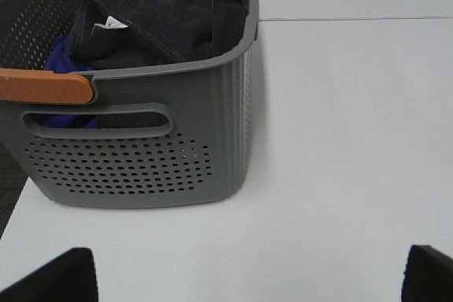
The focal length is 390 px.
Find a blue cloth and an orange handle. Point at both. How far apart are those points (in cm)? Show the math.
Blue cloth: pixel (58, 60), depth ≈ 47.3 cm
Orange handle: pixel (43, 84), depth ≈ 28.4 cm
Difference in the image plane ≈ 10.8 cm
Depth difference = 47.3 - 28.4 = 18.9 cm
Distance = √(difference in the image plane² + depth difference²) = √(10.8² + 18.9²) = 21.8 cm
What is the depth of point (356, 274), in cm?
38.4
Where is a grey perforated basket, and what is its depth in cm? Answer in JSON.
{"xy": [135, 162], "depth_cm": 36.7}
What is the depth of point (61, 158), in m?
0.362
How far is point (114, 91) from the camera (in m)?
0.297
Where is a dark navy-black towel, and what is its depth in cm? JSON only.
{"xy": [169, 27], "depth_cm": 44.8}
